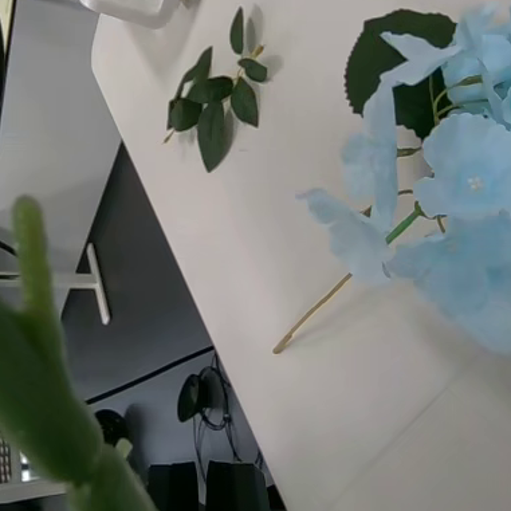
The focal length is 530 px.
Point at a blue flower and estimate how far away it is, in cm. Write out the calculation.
Pixel: (472, 166)
Edge pixels: (467, 114), (467, 217)
Size in the image = 217 − 114 = 103 px
Physical size ≈ 3.9 cm
Distance = focal length × physical size ÷ size in the image = 530 × 3.9 ÷ 103 = 20.1 cm
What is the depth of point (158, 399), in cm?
246.3
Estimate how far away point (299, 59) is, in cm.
44.2
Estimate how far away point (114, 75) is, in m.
0.875
